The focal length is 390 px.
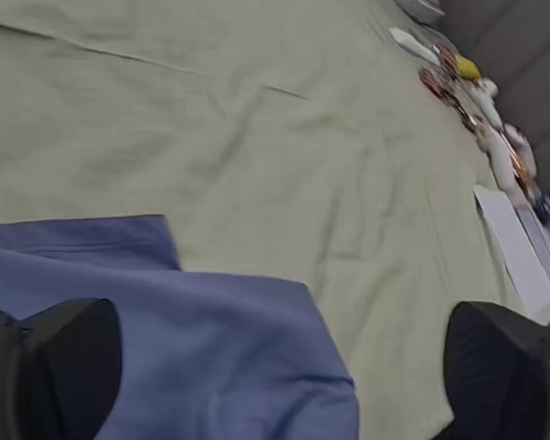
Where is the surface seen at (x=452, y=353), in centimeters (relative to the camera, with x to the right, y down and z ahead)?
(4.9, 4.0, 9.9)

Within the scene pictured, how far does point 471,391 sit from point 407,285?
0.958ft

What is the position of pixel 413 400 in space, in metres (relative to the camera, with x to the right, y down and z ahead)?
(0.114, 0.159, 0.302)

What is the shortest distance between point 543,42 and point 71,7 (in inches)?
37.76

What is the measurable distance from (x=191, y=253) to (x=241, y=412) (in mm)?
107

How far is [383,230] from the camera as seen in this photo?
38.2 centimetres

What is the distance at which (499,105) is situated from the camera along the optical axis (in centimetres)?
82.1

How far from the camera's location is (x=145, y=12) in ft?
1.085

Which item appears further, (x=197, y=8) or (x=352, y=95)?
(x=352, y=95)

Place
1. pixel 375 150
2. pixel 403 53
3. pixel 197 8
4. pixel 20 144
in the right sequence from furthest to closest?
pixel 403 53 → pixel 375 150 → pixel 197 8 → pixel 20 144

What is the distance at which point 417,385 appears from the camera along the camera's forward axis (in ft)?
1.023

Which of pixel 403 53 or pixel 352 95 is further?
pixel 403 53

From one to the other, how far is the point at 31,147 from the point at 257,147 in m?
0.188

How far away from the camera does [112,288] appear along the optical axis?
0.688 ft

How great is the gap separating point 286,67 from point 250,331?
0.304 meters

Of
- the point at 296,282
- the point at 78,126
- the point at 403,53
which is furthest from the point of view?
the point at 403,53

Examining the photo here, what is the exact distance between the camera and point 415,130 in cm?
53.4

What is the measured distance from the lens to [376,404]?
11.07 inches

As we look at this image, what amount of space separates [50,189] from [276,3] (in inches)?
16.78

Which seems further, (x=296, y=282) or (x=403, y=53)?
(x=403, y=53)

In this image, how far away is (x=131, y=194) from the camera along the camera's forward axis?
24.8 centimetres

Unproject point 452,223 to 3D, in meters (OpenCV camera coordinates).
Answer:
(0.228, 0.012, 0.469)

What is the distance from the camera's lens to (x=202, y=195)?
281mm
